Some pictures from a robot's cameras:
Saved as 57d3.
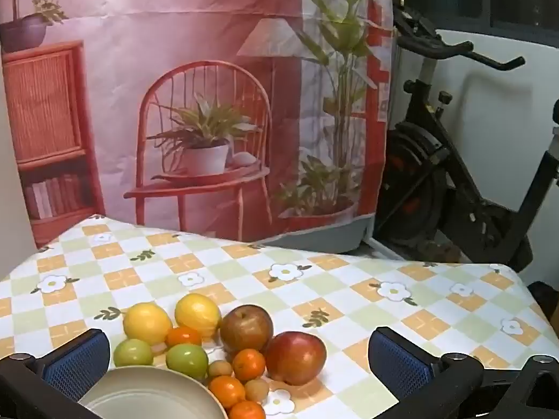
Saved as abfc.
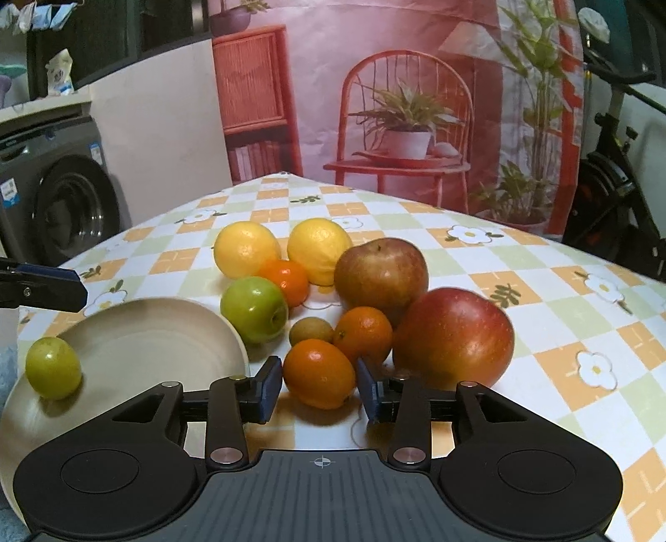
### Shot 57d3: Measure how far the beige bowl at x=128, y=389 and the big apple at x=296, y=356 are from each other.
0.190 m

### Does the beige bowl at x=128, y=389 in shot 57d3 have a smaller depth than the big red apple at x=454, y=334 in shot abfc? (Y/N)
N

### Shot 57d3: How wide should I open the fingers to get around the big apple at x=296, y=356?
0.067 m

